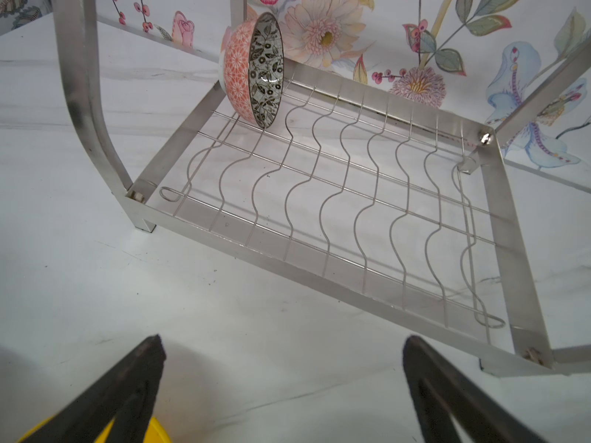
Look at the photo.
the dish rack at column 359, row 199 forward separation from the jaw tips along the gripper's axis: 23.0 cm
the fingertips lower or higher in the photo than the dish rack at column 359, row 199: Lower
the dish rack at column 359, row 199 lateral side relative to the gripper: Right
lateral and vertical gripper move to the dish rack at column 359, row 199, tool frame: 9.8 cm right; 3.9 cm down
